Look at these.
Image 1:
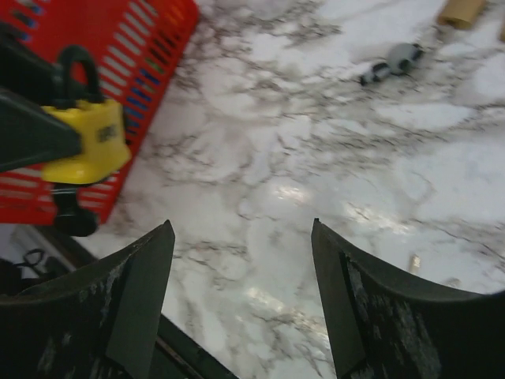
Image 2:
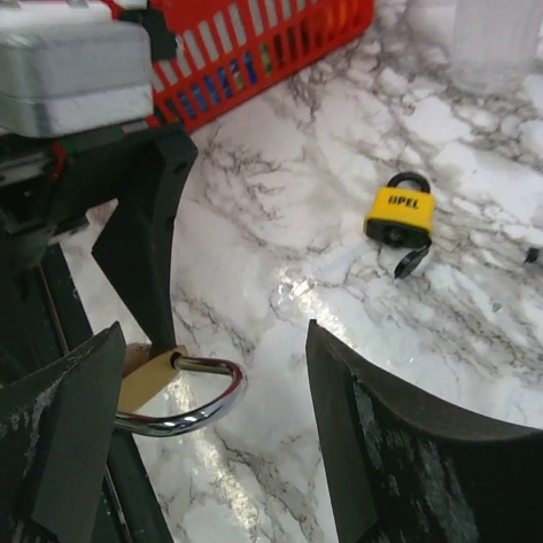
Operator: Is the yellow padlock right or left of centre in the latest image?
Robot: right
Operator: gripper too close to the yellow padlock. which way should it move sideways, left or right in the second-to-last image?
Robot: right
